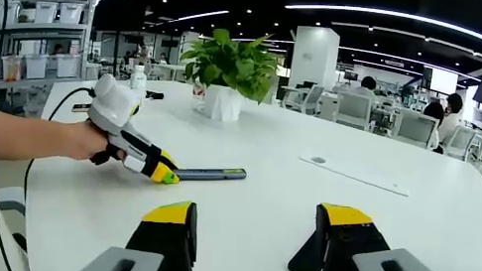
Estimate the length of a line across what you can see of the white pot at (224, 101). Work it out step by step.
Real span ≈ 13.6 cm
Opposite edges: (204, 101), (240, 106)
Apparent span = √((240 − 204)² + (106 − 101)²) = 36 px
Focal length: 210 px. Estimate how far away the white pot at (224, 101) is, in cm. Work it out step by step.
Depth = focal length × real span / apparent span = 210 × 13.6 / 36 = 79.3 cm
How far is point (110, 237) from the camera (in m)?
0.166
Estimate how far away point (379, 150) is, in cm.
66.2
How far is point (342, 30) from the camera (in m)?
4.891
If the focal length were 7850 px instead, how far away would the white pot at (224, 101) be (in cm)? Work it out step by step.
Depth = focal length × real span / apparent span = 7850 × 13.6 / 36 = 2965.6 cm
